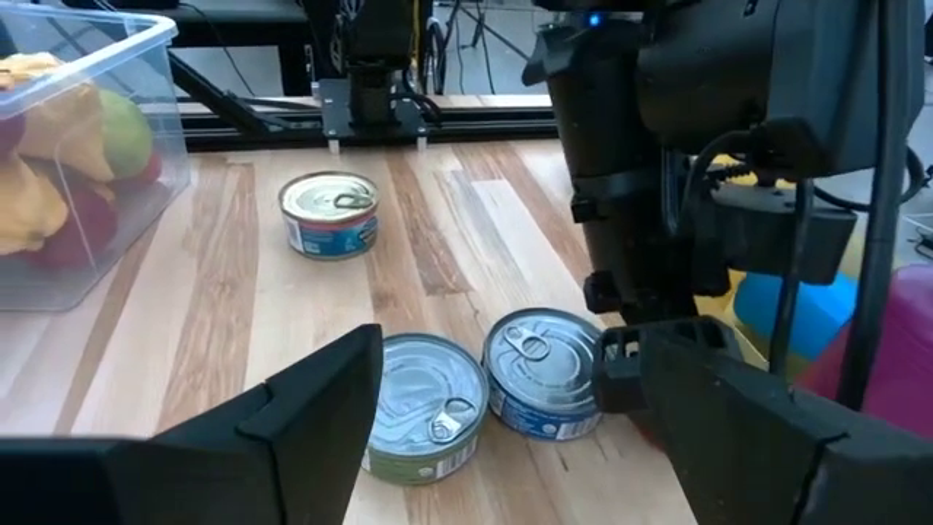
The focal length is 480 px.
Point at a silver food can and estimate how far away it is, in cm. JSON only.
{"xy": [435, 388], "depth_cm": 27.8}
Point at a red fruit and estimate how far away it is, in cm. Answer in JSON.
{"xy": [63, 254], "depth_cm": 32.6}
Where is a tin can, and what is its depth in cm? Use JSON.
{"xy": [328, 201], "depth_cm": 40.9}
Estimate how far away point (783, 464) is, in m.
0.064
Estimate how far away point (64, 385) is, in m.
0.290
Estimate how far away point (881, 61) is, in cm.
13.9
